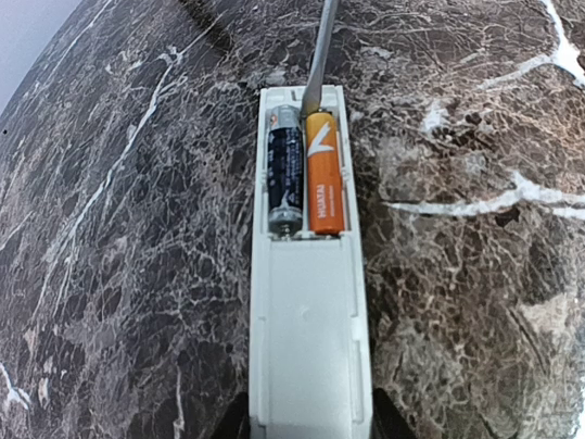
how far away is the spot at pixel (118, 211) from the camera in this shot Around 7.0 in.
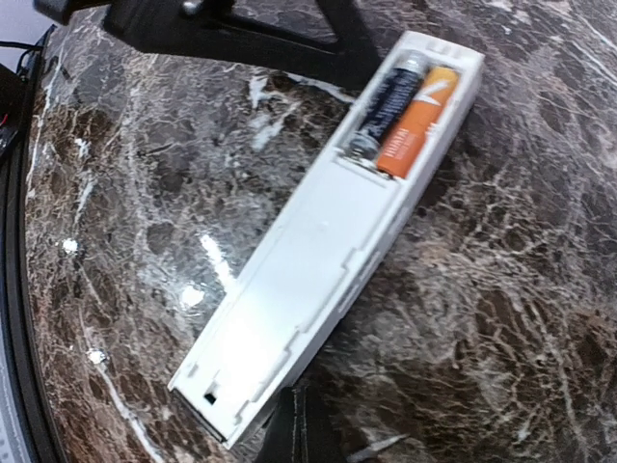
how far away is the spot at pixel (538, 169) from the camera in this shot Around 3.7 in.
